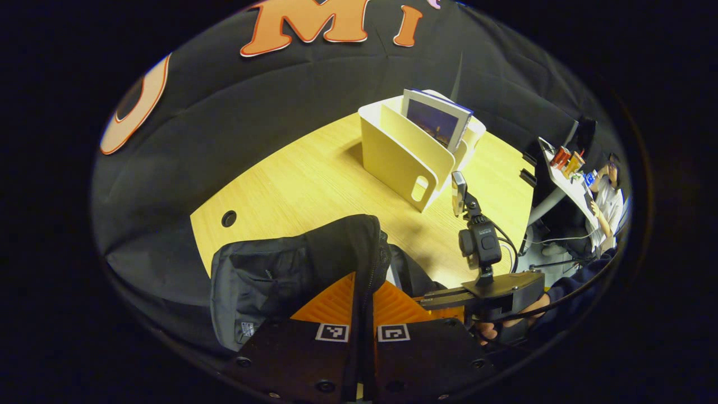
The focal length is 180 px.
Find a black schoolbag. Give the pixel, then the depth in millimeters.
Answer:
[270,274], 286 millimeters

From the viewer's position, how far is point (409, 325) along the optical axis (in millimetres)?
66

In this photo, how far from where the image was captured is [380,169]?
433 millimetres

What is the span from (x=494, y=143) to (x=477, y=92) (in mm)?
380

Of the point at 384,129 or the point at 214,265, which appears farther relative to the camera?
the point at 384,129

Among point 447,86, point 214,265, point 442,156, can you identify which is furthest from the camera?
point 447,86

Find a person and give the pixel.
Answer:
(608, 196)

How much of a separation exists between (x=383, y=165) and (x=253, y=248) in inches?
13.86

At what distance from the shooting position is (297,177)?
481mm

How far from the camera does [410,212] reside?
0.414 m

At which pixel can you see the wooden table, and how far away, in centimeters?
(314, 184), 46.5 centimeters

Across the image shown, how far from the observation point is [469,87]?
1.921ft

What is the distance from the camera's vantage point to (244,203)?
0.437m

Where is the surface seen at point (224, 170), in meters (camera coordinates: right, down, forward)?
(-0.408, -0.125, 0.430)

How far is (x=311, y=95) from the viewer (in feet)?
1.433

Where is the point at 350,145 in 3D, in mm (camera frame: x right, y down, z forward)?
(-22, -224, 553)

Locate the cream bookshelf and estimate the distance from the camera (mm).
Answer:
(400, 160), 344 mm

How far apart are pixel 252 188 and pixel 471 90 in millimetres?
1127

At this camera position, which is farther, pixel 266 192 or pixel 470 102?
pixel 470 102

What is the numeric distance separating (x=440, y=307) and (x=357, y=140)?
0.567 meters

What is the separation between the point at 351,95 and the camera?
53.9cm
